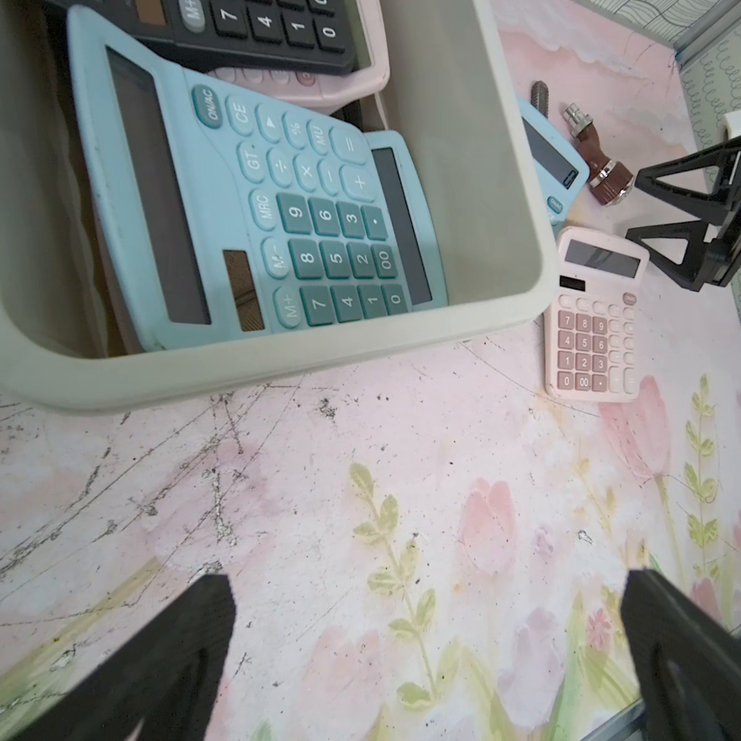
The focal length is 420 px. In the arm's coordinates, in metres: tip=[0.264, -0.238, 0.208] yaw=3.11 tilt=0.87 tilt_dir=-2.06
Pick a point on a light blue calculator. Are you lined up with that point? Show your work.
Light blue calculator: pixel (265, 220)
Going straight down, the gripper lands at: (288, 530)
Offset right in the image ≈ -0.039 m
Offset up in the image ≈ 0.130 m
Image right, in the arm's axes = (cos(yaw), sin(yaw)) = (cos(3.11), sin(3.11)) = (-1.000, 0.032)
Image up, in the arm's axes = (-sin(yaw), cos(yaw)) = (-0.032, -1.000)
Move = offset right × image right + offset up × image up = -0.039 × (-1.000, 0.032) + 0.130 × (-0.032, -1.000) = (0.035, -0.131) m
Target = tip + move = (0.264, -0.238) + (0.035, -0.131) = (0.299, -0.369) m
Length of the move = √(0.035² + (-0.131)²) = 0.136 m
Lined up (within 0.02 m)? 0.136 ≥ 0.02, so no
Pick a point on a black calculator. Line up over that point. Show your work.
Black calculator: pixel (207, 34)
Going straight down, the gripper lands at: (288, 530)
Offset right in the image ≈ -0.073 m
Offset up in the image ≈ 0.216 m
Image right, in the arm's axes = (cos(yaw), sin(yaw)) = (cos(3.11), sin(3.11)) = (-1.000, 0.032)
Image up, in the arm's axes = (-sin(yaw), cos(yaw)) = (-0.032, -1.000)
Move = offset right × image right + offset up × image up = -0.073 × (-1.000, 0.032) + 0.216 × (-0.032, -1.000) = (0.066, -0.218) m
Target = tip + move = (0.264, -0.238) + (0.066, -0.218) = (0.330, -0.456) m
Length of the move = √(0.066² + (-0.218)²) = 0.228 m
Lined up before the move (within 0.02 m)? 0.228 ≥ 0.02, so no
